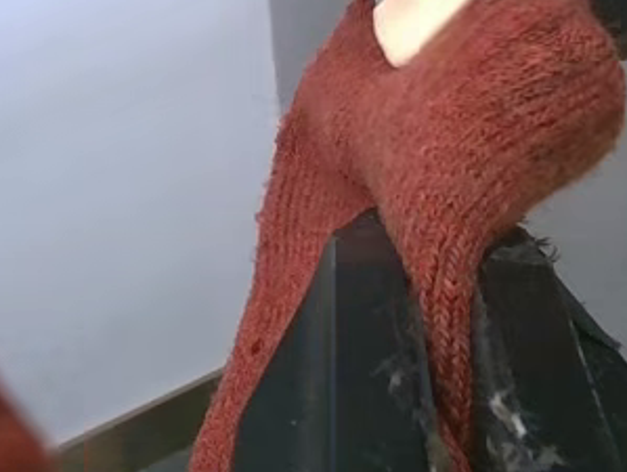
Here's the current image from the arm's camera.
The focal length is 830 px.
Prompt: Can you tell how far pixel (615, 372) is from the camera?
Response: 6.8 cm.

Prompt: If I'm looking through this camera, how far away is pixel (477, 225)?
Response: 7.3 cm.

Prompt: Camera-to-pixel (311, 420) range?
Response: 6.5 cm.

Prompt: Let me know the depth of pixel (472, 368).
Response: 7.0 cm.

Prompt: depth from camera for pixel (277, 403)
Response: 6.7 cm.

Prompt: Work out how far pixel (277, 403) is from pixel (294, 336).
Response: 0.6 cm.

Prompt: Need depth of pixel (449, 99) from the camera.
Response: 7.9 cm.

